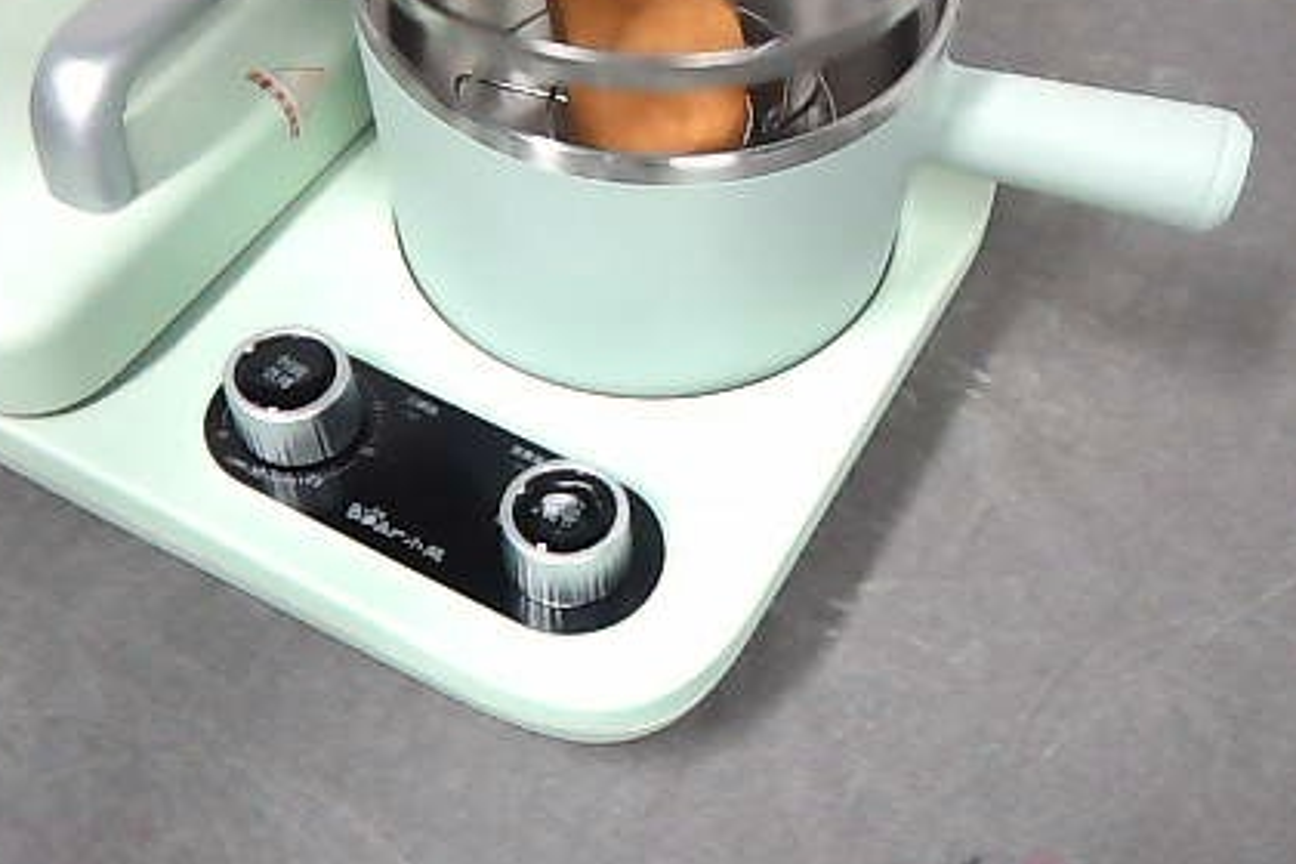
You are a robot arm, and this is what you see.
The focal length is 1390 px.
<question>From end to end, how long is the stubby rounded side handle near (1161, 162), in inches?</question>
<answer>That's around 3.1 in.</answer>
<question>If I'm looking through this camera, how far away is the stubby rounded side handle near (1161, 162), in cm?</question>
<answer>Close to 36.0 cm.</answer>
